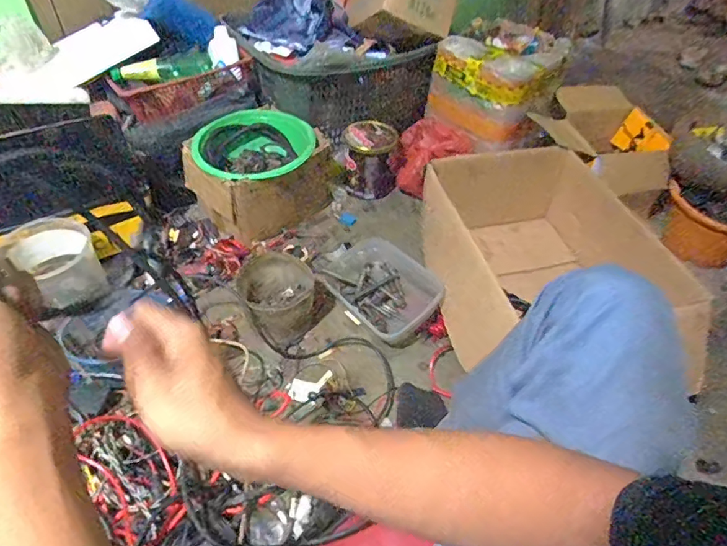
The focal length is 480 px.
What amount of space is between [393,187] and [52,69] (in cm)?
79.3

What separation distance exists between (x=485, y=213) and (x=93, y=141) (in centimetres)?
92.1

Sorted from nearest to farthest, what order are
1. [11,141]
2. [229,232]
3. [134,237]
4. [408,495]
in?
[408,495] < [11,141] < [134,237] < [229,232]

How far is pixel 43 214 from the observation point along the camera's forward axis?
92.2 cm

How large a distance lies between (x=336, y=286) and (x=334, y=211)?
27.8 cm

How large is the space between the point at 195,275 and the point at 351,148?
496 millimetres

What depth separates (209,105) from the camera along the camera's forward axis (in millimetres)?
1149

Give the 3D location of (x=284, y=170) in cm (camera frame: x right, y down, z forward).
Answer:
(-17.2, -22.3, 105.2)

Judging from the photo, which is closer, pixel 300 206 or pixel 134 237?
pixel 134 237

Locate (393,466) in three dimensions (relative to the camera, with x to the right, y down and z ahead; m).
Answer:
(0.020, 0.133, 0.330)

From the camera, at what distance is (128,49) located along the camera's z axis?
3.352 ft

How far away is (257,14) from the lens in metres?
1.31

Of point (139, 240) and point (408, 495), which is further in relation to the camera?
point (139, 240)

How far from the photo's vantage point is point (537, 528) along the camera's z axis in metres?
0.34

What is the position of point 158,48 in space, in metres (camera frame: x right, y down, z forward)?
(-0.440, -0.482, 1.036)

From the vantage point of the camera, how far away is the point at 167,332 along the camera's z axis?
32.6 centimetres

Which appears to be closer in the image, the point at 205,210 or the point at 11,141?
the point at 11,141

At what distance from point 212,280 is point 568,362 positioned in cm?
78.9

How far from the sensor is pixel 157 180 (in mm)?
1067

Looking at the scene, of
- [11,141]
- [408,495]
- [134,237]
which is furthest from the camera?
[134,237]

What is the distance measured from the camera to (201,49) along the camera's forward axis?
1103mm

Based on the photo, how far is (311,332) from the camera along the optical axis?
968mm

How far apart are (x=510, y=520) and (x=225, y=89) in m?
1.11
